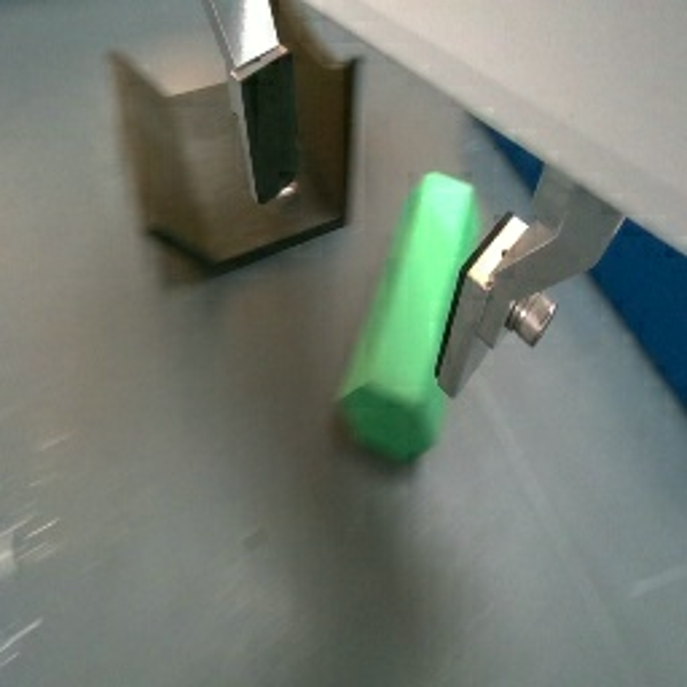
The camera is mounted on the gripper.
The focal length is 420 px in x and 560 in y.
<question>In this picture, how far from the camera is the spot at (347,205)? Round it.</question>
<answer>23 cm</answer>
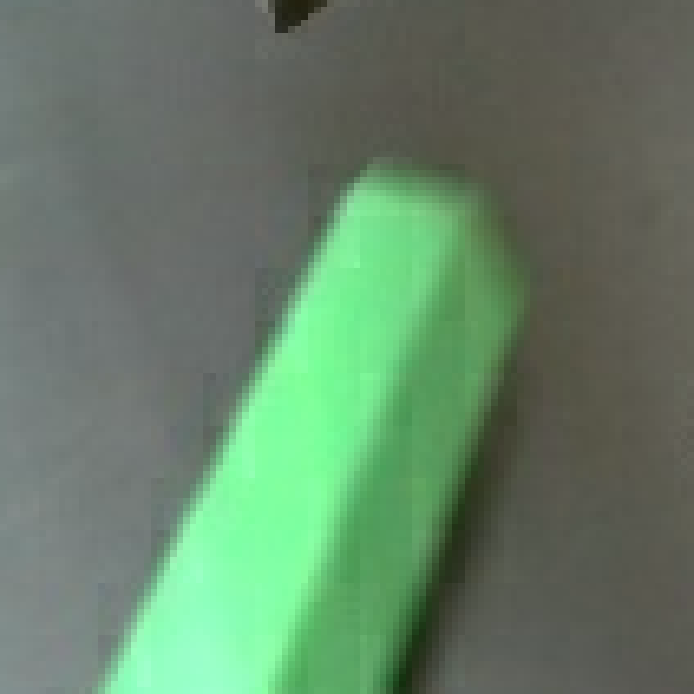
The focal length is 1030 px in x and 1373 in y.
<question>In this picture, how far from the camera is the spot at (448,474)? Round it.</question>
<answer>18 cm</answer>
